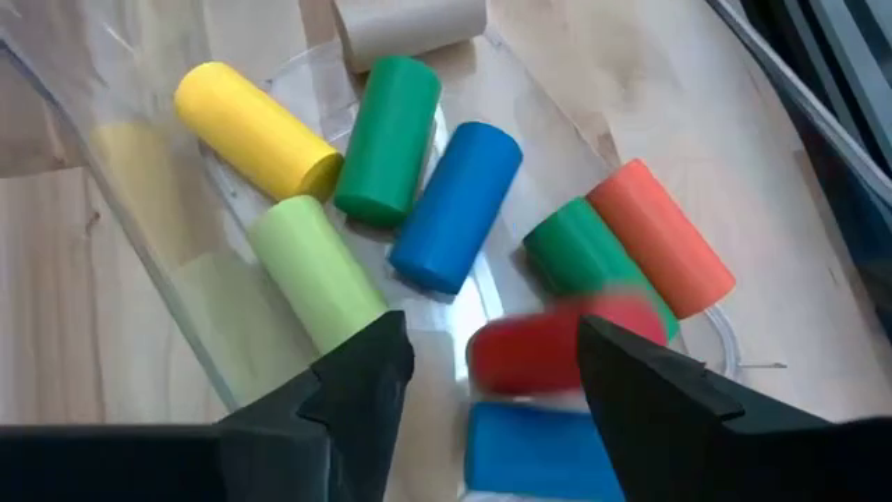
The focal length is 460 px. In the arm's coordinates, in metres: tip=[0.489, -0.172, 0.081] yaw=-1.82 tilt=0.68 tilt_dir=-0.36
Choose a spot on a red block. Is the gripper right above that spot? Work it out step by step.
Red block: pixel (554, 353)
Going straight down, the gripper lands at: (465, 355)
Offset right in the picture ~ 0.023 m
Offset up in the picture ~ -0.004 m
Picture right, in the arm's axes = (cos(yaw), sin(yaw)) = (cos(-1.82), sin(-1.82)) = (-0.247, -0.969)
Picture up, in the arm's axes = (-sin(yaw), cos(yaw)) = (0.969, -0.247)
Move = offset right * picture right + offset up * picture up = 0.023 * (-0.247, -0.969) + (-0.004) * (0.969, -0.247) = (-0.010, -0.021) m
Target = tip + move = (0.489, -0.172) + (-0.010, -0.021) = (0.479, -0.193) m
Distance to move = sqrt((-0.010)**2 + (-0.021)**2) = 0.023 m
Lined up (within 0.02 m)? 0.023 >= 0.02, so no
